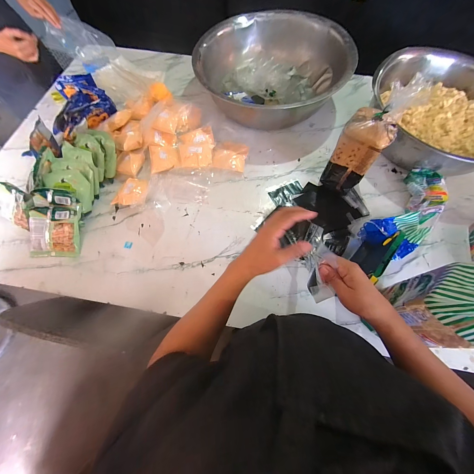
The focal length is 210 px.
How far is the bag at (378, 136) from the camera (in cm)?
60.2
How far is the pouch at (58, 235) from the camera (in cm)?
64.1
